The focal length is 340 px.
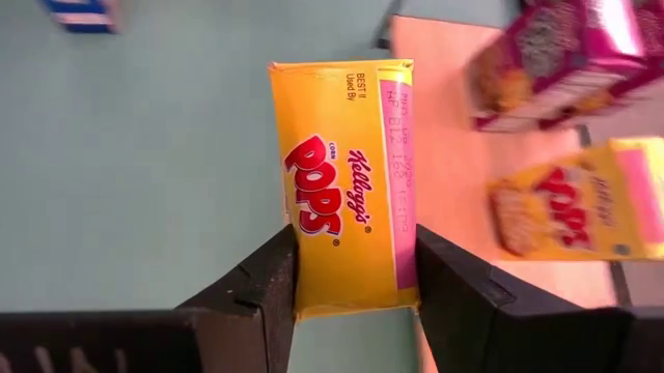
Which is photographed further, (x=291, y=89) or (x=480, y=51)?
(x=480, y=51)

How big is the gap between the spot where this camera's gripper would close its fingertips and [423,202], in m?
0.20

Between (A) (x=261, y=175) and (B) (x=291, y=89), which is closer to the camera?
(B) (x=291, y=89)

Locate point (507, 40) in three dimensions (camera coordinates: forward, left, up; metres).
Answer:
(0.278, -0.147, 0.120)

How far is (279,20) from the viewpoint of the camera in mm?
352

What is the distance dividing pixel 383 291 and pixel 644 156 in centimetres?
20.4

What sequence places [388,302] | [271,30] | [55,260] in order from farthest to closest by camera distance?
[271,30], [55,260], [388,302]

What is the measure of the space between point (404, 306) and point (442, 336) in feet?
0.04

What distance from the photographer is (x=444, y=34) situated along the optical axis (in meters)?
0.34

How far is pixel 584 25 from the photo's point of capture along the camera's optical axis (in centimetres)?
21.5

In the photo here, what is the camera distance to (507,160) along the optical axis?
32.1 cm

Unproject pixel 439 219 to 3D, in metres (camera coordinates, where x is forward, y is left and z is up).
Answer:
(0.293, -0.094, -0.030)

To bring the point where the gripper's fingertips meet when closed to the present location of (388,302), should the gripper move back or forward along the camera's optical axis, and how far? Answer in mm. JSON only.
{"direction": "back", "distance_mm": 24}

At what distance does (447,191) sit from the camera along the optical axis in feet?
0.98

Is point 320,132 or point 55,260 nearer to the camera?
point 320,132

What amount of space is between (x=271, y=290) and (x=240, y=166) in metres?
0.26

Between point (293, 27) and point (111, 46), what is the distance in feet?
0.57

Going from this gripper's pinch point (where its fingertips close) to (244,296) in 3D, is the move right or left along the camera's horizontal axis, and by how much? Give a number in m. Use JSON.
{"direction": "left", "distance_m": 0.027}

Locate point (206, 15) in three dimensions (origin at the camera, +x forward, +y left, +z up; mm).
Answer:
(335, 124, 170)

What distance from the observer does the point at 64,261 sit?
0.859 ft

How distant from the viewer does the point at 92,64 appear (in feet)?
0.98

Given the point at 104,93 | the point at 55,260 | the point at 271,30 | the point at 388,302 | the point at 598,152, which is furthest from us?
the point at 271,30

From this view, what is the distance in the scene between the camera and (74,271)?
0.859 feet

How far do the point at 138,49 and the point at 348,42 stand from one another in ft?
0.68

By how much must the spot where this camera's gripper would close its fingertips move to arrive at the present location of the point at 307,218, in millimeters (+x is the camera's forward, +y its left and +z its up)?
(-24, 17, 10)

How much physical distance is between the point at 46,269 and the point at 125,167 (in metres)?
0.10

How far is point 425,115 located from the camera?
31.3 centimetres
